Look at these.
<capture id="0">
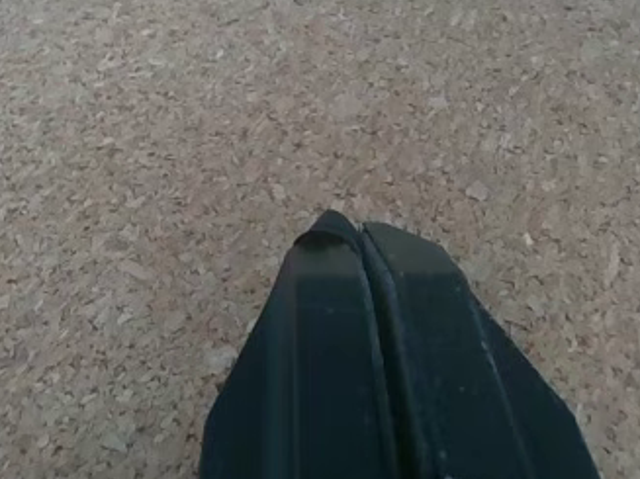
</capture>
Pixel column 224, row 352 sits 4.0 inches from the camera.
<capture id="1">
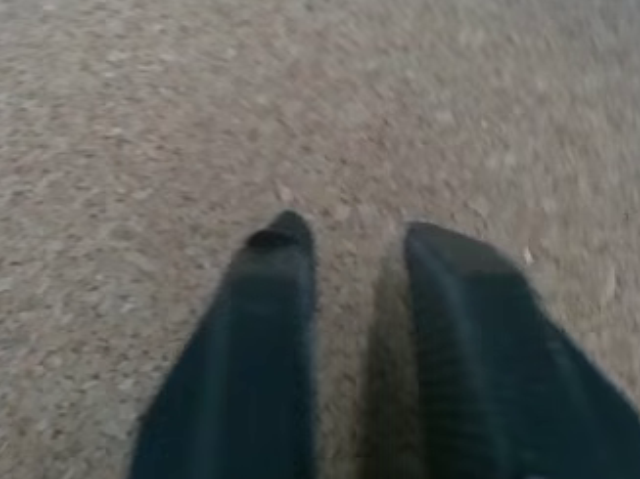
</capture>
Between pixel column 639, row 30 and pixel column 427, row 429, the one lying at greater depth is pixel column 639, row 30.
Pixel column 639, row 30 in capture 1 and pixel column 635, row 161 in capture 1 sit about 1.7 inches from each other.
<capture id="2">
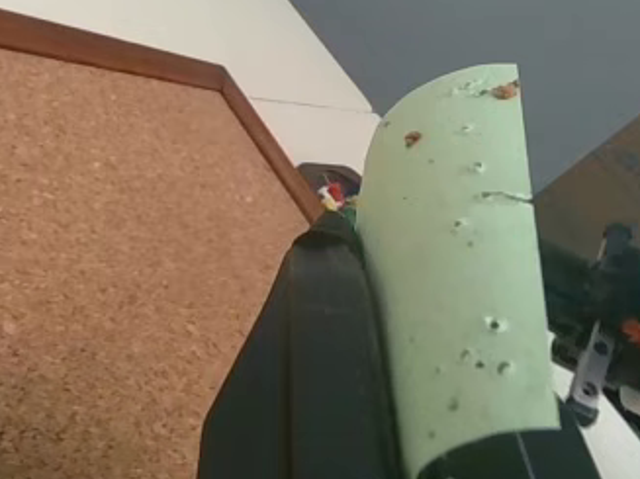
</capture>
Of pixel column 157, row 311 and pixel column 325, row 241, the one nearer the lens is pixel column 325, row 241.
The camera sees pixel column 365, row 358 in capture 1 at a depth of 4.0 inches.
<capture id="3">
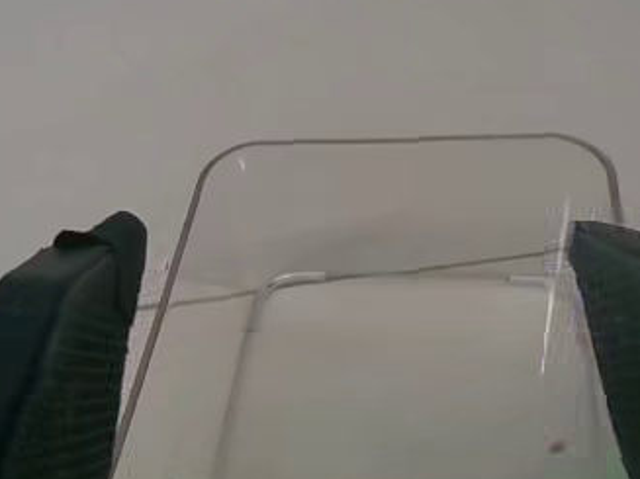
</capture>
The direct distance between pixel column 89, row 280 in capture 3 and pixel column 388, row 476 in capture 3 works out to 5.2 inches.
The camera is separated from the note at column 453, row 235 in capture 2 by 3.0 inches.
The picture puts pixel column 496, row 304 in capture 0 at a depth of 4.2 inches.
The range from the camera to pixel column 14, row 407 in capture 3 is 2.5 inches.
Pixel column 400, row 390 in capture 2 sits 2.7 inches from the camera.
